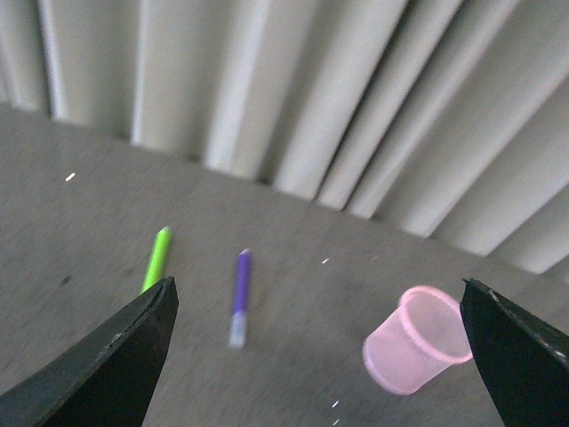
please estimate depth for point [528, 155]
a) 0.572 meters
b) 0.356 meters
a
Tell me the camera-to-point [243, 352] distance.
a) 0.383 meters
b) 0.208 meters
a
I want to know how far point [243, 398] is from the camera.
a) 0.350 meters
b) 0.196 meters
a
